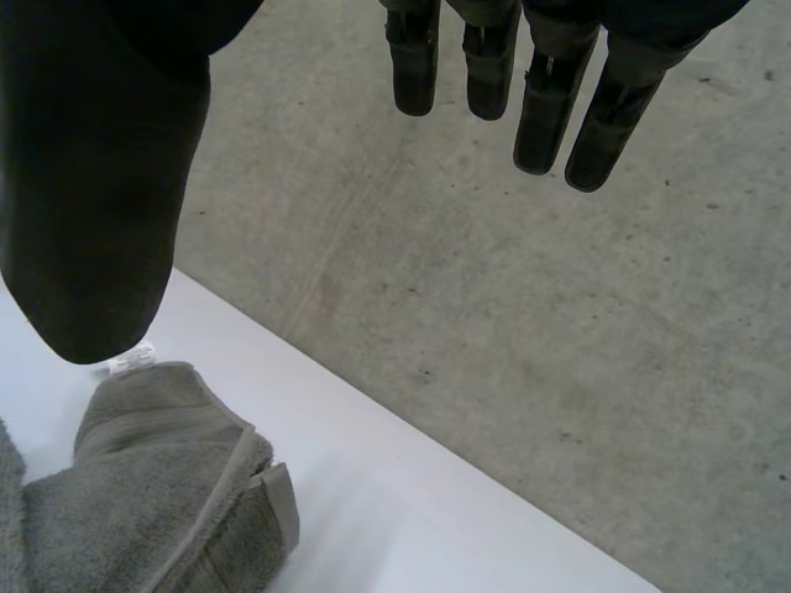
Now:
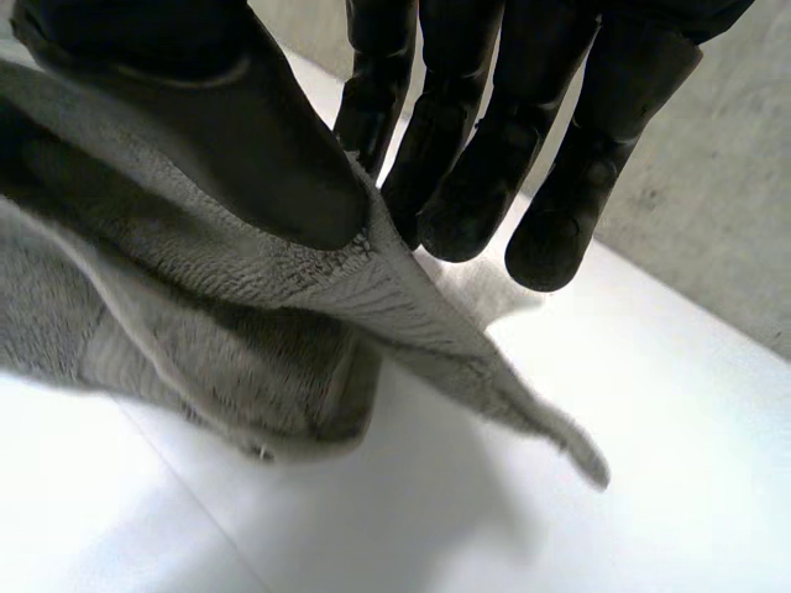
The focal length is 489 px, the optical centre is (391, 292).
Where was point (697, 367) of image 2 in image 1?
[461, 526]
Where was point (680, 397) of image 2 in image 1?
[447, 560]
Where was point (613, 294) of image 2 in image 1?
[398, 466]
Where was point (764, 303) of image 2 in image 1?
[509, 456]
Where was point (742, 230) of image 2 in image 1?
[488, 402]
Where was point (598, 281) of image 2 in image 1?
[386, 454]
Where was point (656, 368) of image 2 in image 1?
[429, 536]
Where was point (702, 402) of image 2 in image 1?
[464, 560]
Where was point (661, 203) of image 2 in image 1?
[433, 380]
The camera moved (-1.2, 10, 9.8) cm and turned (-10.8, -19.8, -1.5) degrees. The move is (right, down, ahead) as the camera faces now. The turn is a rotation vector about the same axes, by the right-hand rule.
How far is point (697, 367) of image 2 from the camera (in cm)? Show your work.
In image 1: (461, 526)
Lens distortion: small
Corrected for the turn = (461, 526) rotated by (10.8, 19.8, 1.5) degrees = (633, 443)
Parallax in y = 443 - 367 = 76 px
Pixels from centre = 443 - 292 = 151 px
Depth = (focal length × move down - pixels from centre × move ahead) / parallax = (489 × 10 - 151 × 9.8) / 76 = (4890 - 1479.8) / 76 = 3410.2 / 76 = 44.9 cm
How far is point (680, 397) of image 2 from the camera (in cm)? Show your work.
In image 1: (447, 560)
Lens distortion: small
Corrected for the turn = (447, 560) rotated by (10.8, 19.8, 1.5) degrees = (614, 473)
Parallax in y = 473 - 397 = 76 px
Pixels from centre = 473 - 292 = 181 px
Depth = (focal length × move down - pixels from centre × move ahead) / parallax = (489 × 10 - 181 × 9.8) / 76 = (4890 - 1773.8) / 76 = 3116.2 / 76 = 41.0 cm
